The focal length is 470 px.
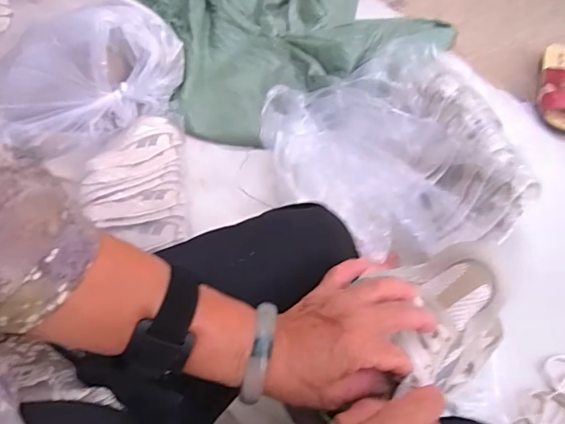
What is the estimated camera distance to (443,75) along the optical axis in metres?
0.842

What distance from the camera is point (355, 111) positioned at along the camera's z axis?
83.6cm

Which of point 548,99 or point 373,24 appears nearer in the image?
point 548,99

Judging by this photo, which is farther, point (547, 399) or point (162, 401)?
point (547, 399)

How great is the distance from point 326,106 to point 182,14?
0.491m

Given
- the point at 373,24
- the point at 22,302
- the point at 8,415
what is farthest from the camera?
the point at 373,24

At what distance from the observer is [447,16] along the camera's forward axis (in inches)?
44.47

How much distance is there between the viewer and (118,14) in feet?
2.595

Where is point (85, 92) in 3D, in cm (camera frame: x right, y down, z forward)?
(-34.6, -21.0, 83.7)

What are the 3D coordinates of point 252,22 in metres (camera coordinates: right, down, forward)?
(-0.072, -0.450, 1.121)

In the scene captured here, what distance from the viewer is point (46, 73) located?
0.817 meters

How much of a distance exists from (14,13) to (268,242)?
1.228m

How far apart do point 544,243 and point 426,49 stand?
41.1 cm

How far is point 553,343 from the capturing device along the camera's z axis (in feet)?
2.441

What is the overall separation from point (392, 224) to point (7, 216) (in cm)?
61.9

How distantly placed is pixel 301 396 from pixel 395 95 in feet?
2.181

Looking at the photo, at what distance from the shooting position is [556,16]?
3.630 feet

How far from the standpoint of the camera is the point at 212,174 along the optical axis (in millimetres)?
986

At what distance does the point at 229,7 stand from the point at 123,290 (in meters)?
1.011

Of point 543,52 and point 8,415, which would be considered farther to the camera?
point 543,52

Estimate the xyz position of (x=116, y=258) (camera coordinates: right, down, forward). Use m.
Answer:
(-0.096, 0.027, 0.276)

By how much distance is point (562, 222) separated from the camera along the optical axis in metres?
0.836

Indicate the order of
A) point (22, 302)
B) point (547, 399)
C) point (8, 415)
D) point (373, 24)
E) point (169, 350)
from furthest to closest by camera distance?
point (373, 24), point (547, 399), point (169, 350), point (22, 302), point (8, 415)
